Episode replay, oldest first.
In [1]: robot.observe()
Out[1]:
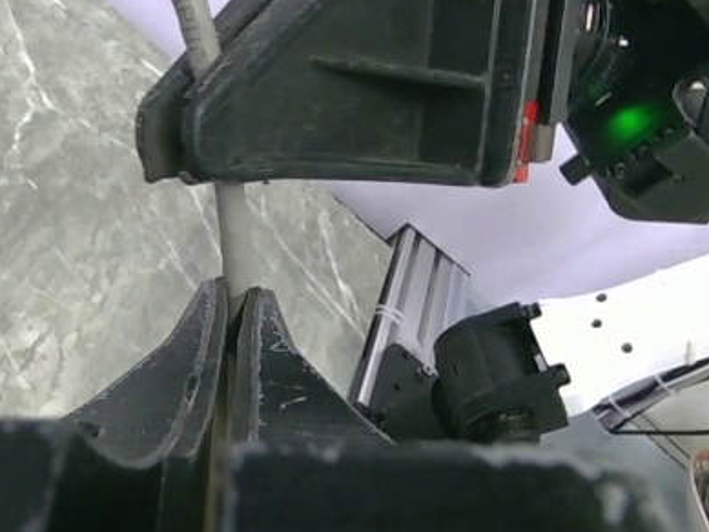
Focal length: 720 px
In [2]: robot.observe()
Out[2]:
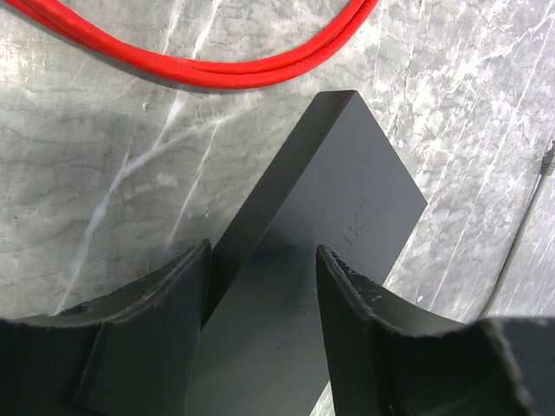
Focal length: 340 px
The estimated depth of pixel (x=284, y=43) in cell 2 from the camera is 15.5 centimetres.
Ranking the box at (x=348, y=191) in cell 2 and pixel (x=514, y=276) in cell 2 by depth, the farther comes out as pixel (x=514, y=276) in cell 2.
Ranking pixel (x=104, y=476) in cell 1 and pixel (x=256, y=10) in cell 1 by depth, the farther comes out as pixel (x=256, y=10) in cell 1.
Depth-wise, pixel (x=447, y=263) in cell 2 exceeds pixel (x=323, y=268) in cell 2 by 18.4 centimetres.
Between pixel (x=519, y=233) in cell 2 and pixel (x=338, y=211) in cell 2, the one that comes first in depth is pixel (x=338, y=211) in cell 2.
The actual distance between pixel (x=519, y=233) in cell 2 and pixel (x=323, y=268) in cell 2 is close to 39.7 centimetres.
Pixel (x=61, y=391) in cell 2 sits 5.3 centimetres from the camera.
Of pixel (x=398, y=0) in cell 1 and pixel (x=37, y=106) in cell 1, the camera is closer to pixel (x=398, y=0) in cell 1.
